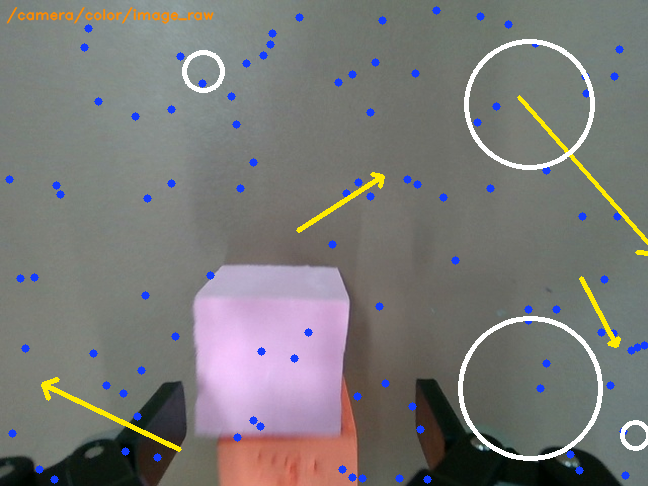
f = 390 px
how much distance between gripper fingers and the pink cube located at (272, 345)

2.8 cm

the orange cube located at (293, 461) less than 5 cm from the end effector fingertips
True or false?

true

